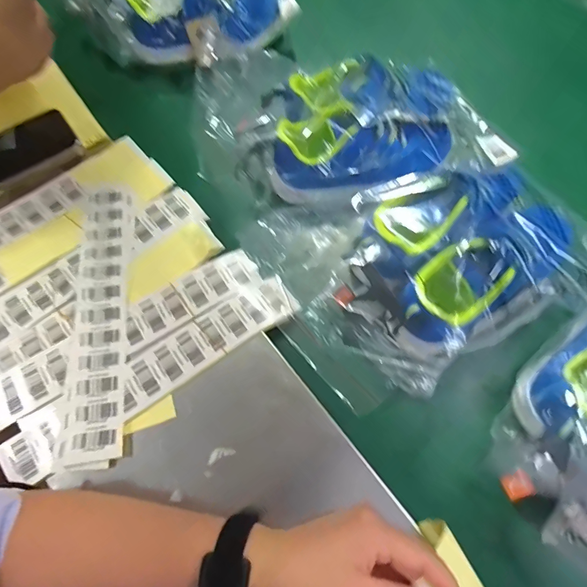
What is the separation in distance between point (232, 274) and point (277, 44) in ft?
1.309

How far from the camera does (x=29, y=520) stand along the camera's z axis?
0.275 m

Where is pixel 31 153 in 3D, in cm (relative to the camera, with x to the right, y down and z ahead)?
(-35.8, -19.0, 54.7)

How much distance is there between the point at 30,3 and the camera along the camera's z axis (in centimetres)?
42.6

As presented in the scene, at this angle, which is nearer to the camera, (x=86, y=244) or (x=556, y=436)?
(x=556, y=436)

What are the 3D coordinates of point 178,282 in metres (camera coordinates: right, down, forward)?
(-0.124, -0.010, 0.419)

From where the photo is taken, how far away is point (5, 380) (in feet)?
1.258

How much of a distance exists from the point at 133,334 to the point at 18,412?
12.7cm

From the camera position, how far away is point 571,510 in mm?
282

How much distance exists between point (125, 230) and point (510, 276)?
41.1 cm

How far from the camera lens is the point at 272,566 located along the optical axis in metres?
0.257

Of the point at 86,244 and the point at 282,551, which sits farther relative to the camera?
the point at 86,244

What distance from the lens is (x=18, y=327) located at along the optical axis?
40.5cm

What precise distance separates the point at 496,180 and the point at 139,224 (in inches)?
15.45

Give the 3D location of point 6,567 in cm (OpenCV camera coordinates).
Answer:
(-19.6, 18.8, 25.6)

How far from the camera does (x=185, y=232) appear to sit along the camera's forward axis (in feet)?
1.422

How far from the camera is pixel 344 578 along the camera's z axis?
24.8cm

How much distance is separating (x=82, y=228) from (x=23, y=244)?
0.210ft

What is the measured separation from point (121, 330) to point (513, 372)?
41.9cm

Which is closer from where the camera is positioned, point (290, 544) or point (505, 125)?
point (290, 544)

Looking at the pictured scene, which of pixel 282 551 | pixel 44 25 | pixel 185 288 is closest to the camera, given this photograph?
pixel 282 551

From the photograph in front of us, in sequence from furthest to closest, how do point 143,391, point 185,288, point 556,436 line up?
point 185,288 > point 143,391 > point 556,436

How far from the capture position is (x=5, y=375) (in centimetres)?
38.4
